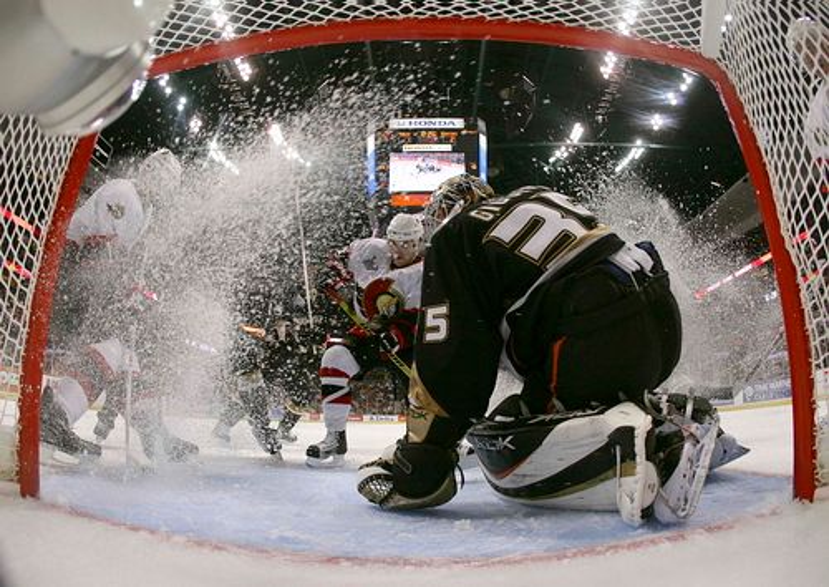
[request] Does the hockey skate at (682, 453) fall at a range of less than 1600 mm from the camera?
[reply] no
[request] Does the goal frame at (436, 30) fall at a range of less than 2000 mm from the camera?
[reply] no
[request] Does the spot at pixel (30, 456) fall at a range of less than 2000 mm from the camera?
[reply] no
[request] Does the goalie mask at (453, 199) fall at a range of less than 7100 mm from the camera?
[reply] yes
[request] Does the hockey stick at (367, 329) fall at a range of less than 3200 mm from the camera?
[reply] no
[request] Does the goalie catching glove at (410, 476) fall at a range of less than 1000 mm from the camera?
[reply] no
